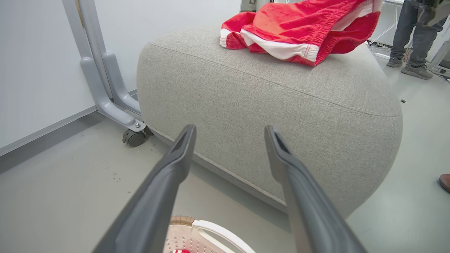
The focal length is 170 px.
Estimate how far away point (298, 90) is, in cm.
25.7
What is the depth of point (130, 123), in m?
0.538
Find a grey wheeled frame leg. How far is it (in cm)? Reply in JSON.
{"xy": [95, 86], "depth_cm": 53.5}
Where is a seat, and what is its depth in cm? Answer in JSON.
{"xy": [263, 105], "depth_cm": 27.0}
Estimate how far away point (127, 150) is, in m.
0.529
